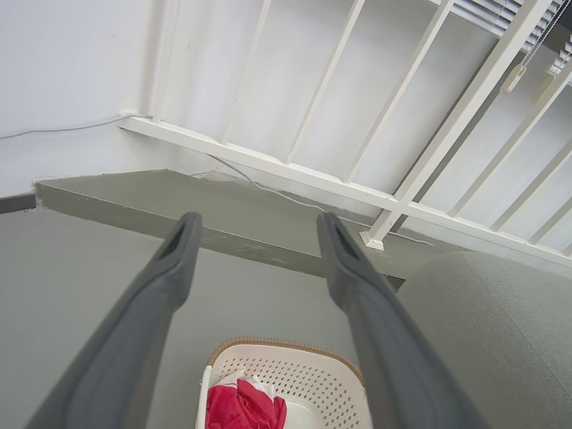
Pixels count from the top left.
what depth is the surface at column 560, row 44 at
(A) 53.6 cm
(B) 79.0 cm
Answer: B
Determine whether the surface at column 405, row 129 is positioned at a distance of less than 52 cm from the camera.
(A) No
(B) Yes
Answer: A
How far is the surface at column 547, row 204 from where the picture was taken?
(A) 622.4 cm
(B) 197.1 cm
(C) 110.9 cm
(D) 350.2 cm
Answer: C
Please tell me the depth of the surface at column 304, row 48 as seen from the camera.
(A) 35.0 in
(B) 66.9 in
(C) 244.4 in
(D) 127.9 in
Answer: A
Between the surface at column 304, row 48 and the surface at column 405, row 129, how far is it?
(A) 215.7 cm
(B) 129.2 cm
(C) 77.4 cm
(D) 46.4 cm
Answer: D
